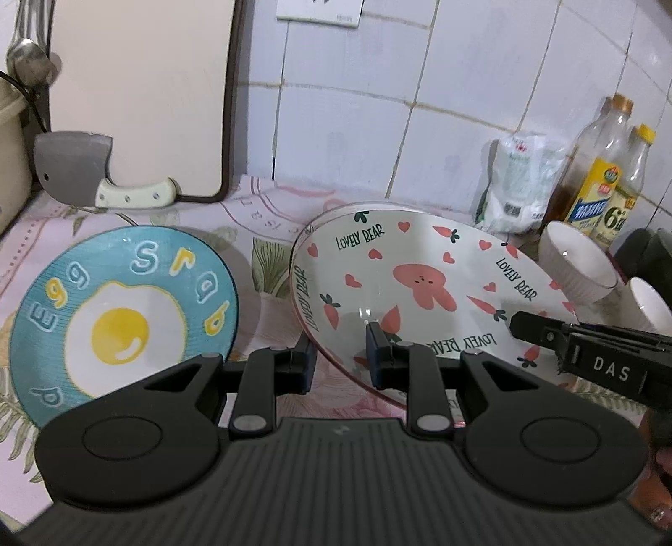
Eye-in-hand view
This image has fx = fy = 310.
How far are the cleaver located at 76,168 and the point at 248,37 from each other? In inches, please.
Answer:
10.2 in
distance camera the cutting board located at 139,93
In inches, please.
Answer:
9.8 in
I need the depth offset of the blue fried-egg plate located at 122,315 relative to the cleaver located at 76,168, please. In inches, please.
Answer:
-2.7 in
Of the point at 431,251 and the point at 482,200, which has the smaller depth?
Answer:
the point at 431,251
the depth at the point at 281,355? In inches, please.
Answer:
4.0 in
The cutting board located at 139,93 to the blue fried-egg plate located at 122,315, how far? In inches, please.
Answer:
9.1 in
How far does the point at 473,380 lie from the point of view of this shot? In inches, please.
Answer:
3.1 in
